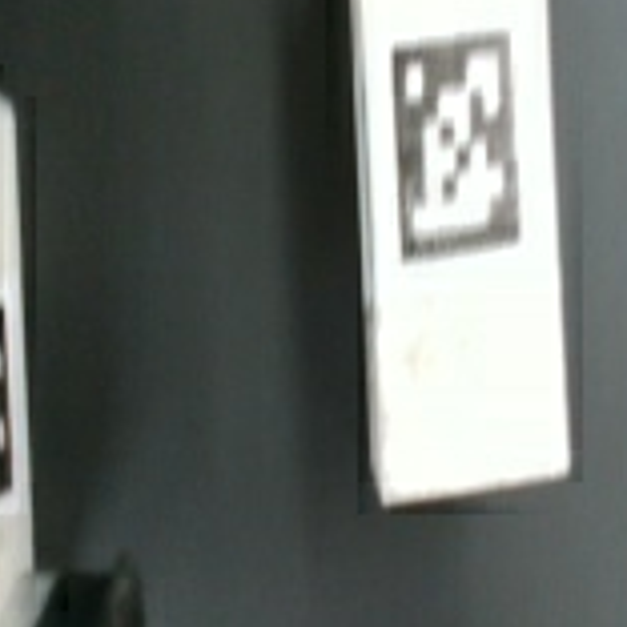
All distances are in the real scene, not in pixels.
The distance from the spot at (576, 395) to the spot at (347, 206) is 5.3 cm.
The spot at (564, 428) is at a depth of 9.8 cm.
The spot at (452, 247) and the spot at (166, 484) sit about 6.6 cm from each other.
In the real scene, the spot at (239, 211) and the spot at (564, 428) are separated by 6.8 cm, point to point.
The spot at (456, 528) lies at roughly 12.9 cm from the camera.
